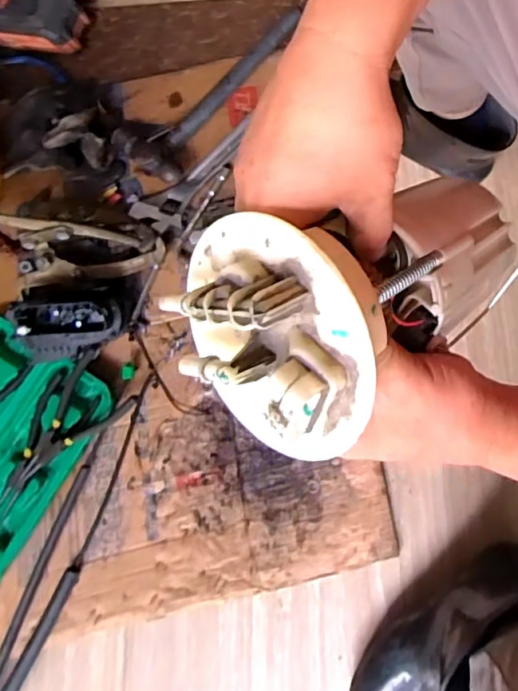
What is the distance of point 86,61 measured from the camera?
0.835 m

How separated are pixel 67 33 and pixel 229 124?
28.6 centimetres

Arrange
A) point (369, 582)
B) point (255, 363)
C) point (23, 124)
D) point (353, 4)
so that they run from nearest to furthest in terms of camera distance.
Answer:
1. point (353, 4)
2. point (255, 363)
3. point (369, 582)
4. point (23, 124)

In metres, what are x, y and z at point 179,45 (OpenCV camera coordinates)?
(-0.125, -0.479, 0.802)

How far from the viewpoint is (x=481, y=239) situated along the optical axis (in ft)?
1.037

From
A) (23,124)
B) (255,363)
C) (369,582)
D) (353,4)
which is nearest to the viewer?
(353,4)

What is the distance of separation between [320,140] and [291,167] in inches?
0.69

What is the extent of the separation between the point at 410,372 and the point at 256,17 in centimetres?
72.7

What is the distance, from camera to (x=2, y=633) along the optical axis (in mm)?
837

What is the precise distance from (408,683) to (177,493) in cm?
33.4

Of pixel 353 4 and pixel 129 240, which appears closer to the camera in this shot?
pixel 353 4

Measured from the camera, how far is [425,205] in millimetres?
311

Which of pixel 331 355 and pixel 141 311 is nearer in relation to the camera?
pixel 331 355

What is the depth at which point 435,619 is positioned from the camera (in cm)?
63.3

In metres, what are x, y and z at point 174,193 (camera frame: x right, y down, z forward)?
(-0.113, -0.227, 0.773)

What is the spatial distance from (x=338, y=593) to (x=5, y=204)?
2.267 ft

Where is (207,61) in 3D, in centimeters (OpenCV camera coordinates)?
(-8.0, -44.9, 78.9)

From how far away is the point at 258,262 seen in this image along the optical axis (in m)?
0.251

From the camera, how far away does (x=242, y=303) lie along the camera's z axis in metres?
0.237

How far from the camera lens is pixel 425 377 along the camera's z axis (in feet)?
0.899

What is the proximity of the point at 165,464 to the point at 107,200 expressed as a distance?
365 mm

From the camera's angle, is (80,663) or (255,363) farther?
(80,663)

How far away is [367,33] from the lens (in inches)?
7.73
